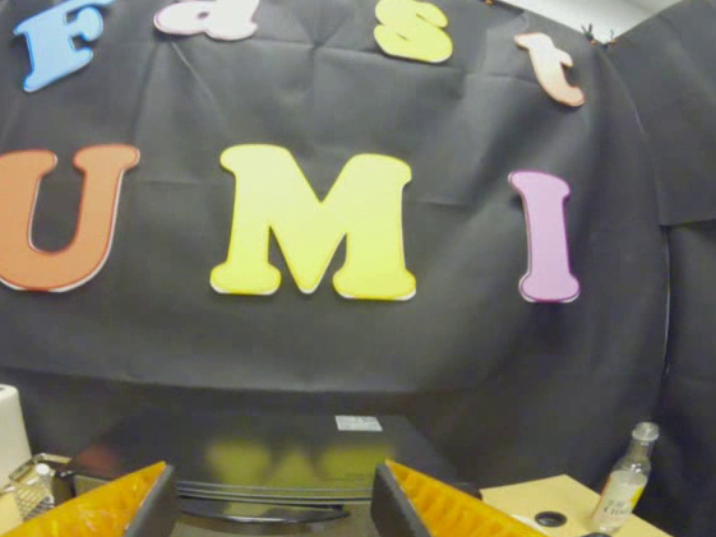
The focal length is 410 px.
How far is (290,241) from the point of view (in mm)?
680

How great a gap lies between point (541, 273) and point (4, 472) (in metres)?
1.005

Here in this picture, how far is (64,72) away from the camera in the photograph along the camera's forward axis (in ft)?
2.020

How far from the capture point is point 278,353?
2.089ft

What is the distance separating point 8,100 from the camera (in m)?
0.567

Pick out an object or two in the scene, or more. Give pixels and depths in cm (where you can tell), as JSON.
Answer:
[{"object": "bar handle", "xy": [267, 513], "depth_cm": 21.7}, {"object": "little clear bottle", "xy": [624, 478]}, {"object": "small clear container", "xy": [36, 485]}, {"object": "black toaster oven", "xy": [261, 457], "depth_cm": 30.9}]

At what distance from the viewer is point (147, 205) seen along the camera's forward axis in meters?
0.627

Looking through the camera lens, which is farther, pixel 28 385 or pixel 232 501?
pixel 28 385

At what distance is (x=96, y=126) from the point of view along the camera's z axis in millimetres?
626

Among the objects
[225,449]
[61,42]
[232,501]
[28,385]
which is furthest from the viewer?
[61,42]

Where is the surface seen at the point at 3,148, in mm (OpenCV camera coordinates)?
(-683, -312, 557)

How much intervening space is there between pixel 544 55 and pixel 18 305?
137.5 centimetres

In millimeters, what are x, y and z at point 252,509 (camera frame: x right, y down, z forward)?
(-63, 181, 218)

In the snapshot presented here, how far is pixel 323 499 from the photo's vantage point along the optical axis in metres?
0.241

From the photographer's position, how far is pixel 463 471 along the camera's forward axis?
68.0 centimetres

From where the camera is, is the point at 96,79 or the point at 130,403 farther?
the point at 96,79

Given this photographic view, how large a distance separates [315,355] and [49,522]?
589 mm

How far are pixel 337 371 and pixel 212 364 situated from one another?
0.670 feet
